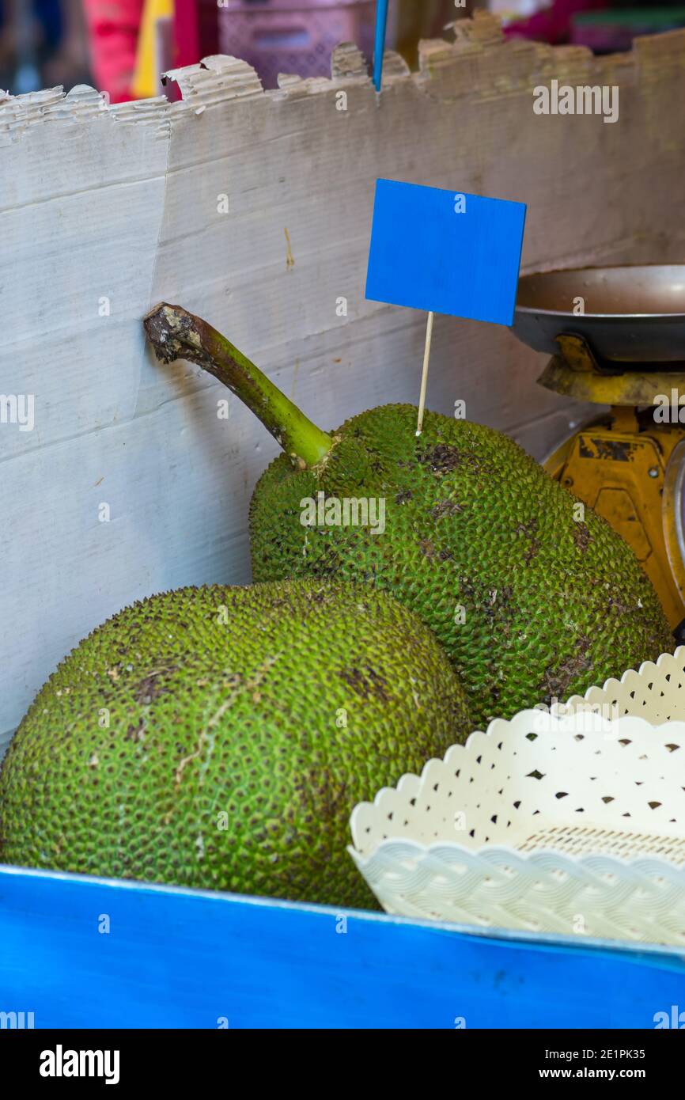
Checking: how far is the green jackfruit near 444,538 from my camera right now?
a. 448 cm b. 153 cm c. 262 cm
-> b
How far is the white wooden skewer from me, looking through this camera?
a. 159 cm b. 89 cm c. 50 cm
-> a
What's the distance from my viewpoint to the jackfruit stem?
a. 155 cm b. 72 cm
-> a
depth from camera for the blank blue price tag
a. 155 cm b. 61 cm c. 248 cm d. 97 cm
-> a
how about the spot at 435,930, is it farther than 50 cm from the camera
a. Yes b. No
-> a
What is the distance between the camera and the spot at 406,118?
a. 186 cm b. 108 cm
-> a
